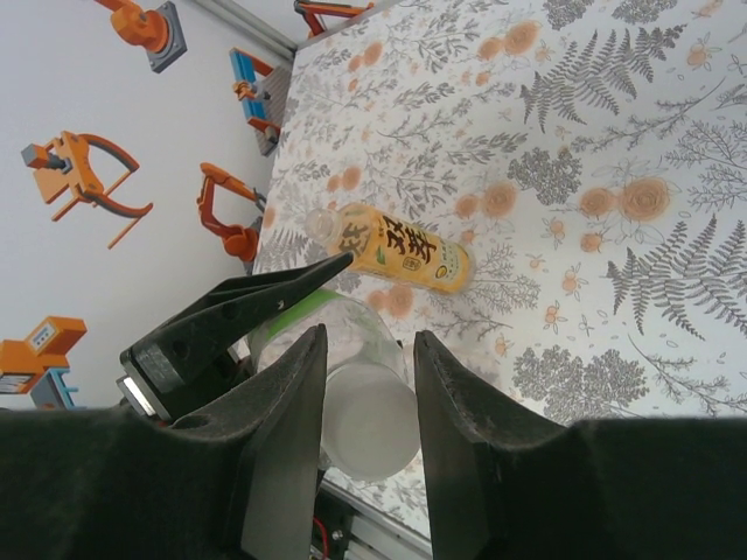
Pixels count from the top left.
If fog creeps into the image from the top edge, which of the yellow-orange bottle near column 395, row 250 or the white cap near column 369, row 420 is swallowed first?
the yellow-orange bottle

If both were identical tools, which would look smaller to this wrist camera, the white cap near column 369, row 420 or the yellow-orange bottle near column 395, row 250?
the yellow-orange bottle

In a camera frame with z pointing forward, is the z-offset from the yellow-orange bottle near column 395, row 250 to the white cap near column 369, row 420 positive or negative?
negative

